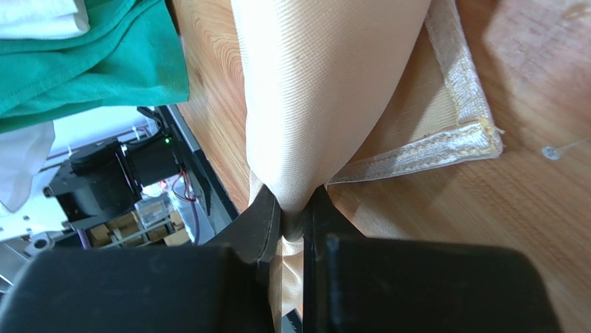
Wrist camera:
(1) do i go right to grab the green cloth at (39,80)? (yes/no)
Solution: No.
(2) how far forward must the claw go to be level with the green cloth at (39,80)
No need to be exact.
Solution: Roughly 0.12 m.
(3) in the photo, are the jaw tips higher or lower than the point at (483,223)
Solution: Higher.
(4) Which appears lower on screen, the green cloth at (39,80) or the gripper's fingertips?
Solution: The gripper's fingertips.
